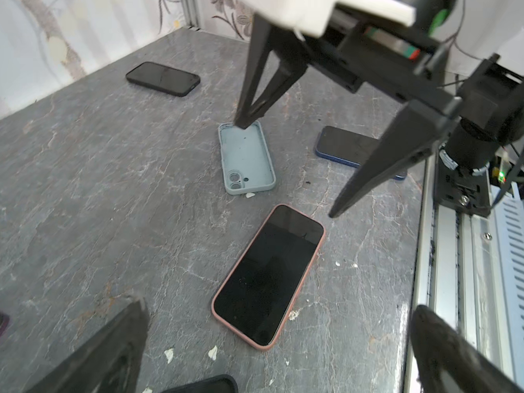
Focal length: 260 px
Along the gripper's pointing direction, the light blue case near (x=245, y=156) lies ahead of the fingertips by 325 mm.
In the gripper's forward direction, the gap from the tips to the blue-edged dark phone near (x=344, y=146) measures 342 mm.
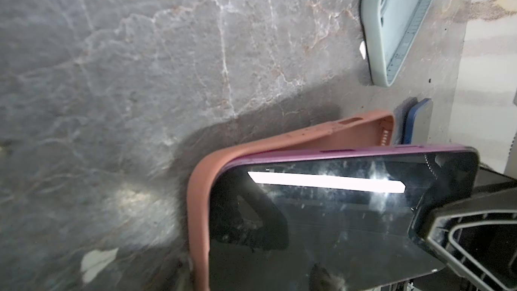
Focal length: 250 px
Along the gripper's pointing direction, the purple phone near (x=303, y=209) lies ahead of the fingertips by 16 mm.
